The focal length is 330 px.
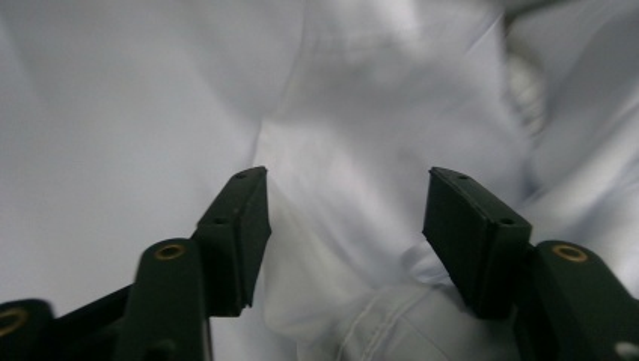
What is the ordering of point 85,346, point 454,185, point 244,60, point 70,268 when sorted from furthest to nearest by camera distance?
point 244,60, point 70,268, point 454,185, point 85,346

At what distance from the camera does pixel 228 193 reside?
86mm

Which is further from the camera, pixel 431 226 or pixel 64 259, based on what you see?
pixel 64 259

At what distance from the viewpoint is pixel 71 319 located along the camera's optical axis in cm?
6.3

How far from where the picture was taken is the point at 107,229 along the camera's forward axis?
0.487 feet

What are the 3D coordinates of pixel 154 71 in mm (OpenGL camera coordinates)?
(-86, 57, -171)

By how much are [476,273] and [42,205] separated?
177mm

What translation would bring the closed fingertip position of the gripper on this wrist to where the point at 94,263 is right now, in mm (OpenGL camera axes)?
(-109, -31, -33)

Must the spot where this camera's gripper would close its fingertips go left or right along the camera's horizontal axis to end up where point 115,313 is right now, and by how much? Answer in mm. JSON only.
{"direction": "left", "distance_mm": 52}

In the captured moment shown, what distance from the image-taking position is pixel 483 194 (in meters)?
0.08

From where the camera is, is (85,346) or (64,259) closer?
(85,346)

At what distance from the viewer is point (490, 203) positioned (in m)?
0.08

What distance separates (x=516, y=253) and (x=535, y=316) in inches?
0.51

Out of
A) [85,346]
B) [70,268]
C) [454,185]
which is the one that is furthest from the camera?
[70,268]

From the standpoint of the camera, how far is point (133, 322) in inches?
2.05

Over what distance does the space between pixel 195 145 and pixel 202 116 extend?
0.054 feet

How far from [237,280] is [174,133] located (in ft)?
0.38

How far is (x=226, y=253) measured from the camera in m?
0.07

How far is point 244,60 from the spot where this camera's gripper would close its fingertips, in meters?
0.11

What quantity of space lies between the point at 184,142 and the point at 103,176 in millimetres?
40

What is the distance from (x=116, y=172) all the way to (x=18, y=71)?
2.98 inches

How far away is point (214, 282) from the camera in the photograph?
0.240 feet

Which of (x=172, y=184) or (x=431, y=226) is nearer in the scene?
(x=431, y=226)

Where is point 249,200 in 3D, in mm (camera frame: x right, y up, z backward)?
(-18, -5, -83)

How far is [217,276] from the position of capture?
2.86 inches

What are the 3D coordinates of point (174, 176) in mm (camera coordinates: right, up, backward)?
(-70, 2, -158)

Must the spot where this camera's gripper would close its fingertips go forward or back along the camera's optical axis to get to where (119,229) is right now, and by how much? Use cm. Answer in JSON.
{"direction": "forward", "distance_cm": 3.7}
